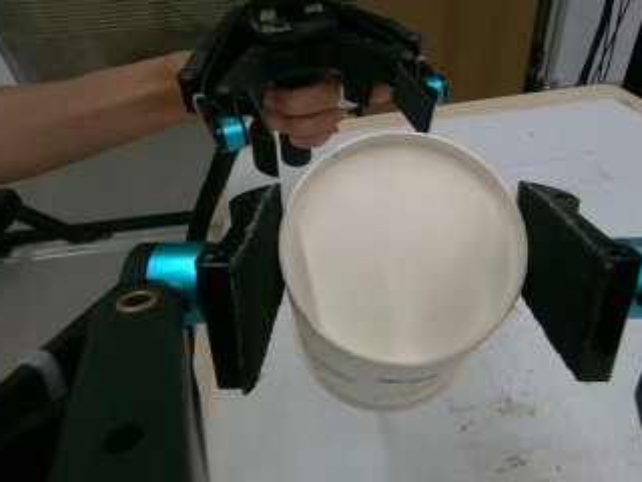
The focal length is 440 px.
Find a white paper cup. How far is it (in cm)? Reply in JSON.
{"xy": [404, 242], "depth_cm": 9.5}
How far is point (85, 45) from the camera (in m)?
2.184
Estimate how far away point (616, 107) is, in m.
0.562
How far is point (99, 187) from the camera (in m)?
1.696
